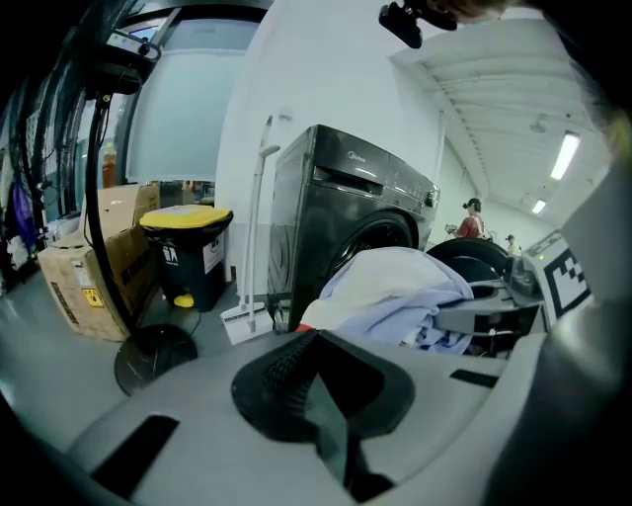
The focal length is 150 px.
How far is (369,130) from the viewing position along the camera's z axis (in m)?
1.004

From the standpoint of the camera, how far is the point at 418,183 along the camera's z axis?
15.67 inches

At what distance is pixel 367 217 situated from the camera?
37.9cm

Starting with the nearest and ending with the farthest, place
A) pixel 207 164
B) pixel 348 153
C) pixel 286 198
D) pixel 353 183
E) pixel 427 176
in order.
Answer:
pixel 348 153
pixel 353 183
pixel 286 198
pixel 207 164
pixel 427 176

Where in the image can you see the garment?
[394, 293]

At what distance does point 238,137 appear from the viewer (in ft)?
2.289

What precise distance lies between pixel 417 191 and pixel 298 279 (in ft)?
1.518

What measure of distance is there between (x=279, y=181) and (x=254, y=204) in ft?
0.510

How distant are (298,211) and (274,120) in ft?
2.953

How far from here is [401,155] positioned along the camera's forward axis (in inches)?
48.35

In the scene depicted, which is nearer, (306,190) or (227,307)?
(306,190)

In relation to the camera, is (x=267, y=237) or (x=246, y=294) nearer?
(x=246, y=294)

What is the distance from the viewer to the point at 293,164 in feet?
1.231

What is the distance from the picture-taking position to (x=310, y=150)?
27.1 centimetres

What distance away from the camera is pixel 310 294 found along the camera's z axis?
0.416 metres

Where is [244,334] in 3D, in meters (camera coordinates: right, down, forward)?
(-0.333, 0.384, 0.625)

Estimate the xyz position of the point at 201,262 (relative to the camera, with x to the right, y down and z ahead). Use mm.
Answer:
(-550, 39, 630)

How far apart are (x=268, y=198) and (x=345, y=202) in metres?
0.594
